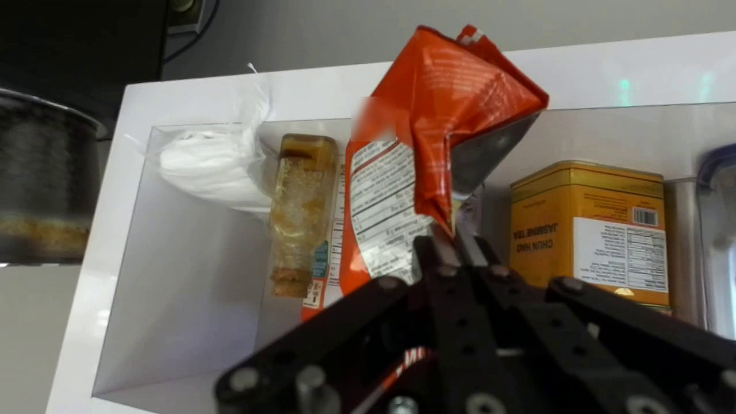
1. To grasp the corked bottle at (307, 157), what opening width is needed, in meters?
Something like 0.043 meters.
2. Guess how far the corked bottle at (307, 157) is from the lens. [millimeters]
Somewhere near 315 millimeters.
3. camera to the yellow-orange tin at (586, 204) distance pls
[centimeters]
It's about 30.6 centimeters away.
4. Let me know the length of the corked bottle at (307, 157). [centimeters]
About 11.9 centimeters.
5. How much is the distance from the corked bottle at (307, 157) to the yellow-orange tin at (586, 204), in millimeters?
It's about 207 millimeters.
